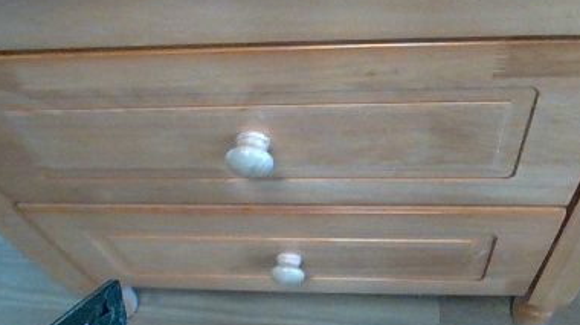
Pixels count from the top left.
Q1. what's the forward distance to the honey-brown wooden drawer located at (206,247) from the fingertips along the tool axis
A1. About 287 mm.

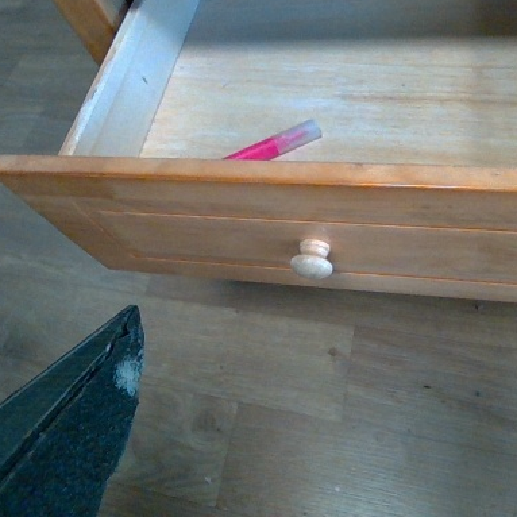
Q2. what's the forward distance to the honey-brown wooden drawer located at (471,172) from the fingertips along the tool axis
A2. About 150 mm.

